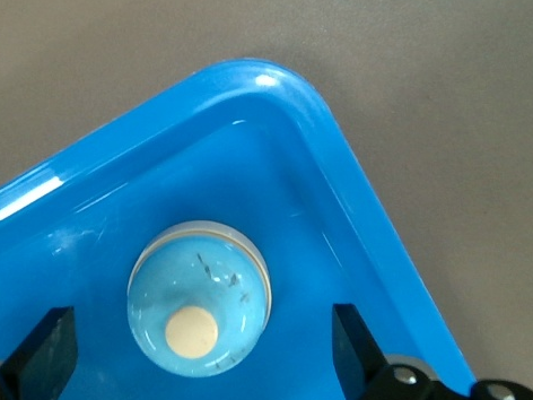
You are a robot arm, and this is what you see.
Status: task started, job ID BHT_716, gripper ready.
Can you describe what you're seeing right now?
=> I see a round, shiny object resting in a glossy tray on a plain grey-brown surface, with my black gripper fingers at the bottom edge.
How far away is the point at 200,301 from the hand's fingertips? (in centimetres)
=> 0.5 centimetres
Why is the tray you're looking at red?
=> It isn't red; it's blue.
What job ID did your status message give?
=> The job ID is BHT_716.
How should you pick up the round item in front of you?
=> Close the fingers gently around its sides, since its smooth surface may slip.
